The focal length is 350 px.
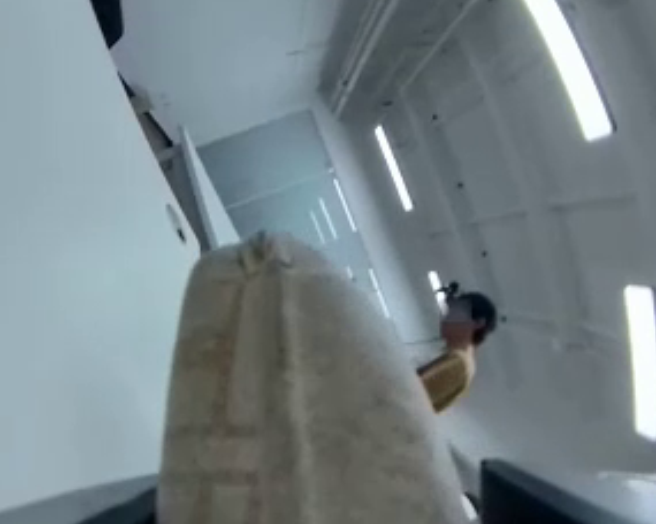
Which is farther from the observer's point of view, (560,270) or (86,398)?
(560,270)

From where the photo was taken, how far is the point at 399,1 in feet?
8.927

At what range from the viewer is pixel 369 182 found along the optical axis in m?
5.190

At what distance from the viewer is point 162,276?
0.343 meters

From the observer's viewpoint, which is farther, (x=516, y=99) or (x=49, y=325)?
(x=516, y=99)

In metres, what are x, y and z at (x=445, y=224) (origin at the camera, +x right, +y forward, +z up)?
(1.654, 4.758, 0.555)

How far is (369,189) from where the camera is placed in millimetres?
5179

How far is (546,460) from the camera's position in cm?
329.2

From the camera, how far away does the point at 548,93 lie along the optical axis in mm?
2634

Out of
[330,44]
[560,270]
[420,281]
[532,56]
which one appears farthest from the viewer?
[420,281]

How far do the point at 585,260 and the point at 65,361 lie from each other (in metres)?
3.782

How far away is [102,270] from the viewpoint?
0.226 meters

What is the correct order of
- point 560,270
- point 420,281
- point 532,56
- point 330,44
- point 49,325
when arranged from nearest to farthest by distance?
1. point 49,325
2. point 532,56
3. point 560,270
4. point 330,44
5. point 420,281

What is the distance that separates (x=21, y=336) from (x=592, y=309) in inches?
156.43

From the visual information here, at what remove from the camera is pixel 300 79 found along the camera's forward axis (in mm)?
4508

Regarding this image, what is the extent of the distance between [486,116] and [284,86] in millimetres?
2631

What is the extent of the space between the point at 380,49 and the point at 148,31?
2645mm

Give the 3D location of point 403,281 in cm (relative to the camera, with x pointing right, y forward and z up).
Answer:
(114.9, 514.5, -28.7)

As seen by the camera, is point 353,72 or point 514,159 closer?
point 514,159

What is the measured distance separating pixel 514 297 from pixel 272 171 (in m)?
3.763

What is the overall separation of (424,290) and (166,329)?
5167 millimetres

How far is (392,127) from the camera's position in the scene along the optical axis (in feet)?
16.426

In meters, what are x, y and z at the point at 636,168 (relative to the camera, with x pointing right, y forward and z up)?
(2.272, 2.038, 0.753)
